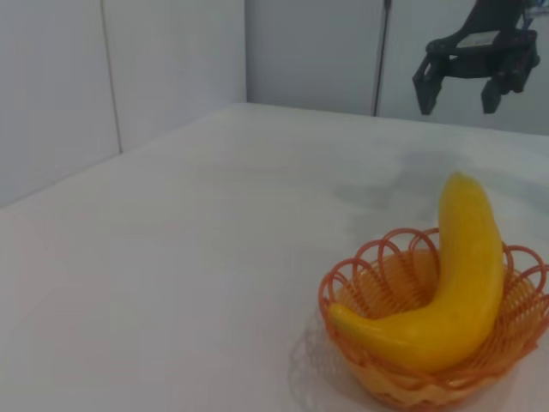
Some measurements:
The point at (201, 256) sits 17.4 inches from the camera.
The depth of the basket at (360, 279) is 14.1 inches.
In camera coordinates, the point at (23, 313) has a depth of 14.4 inches.
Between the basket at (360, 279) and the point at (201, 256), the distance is 5.7 inches.
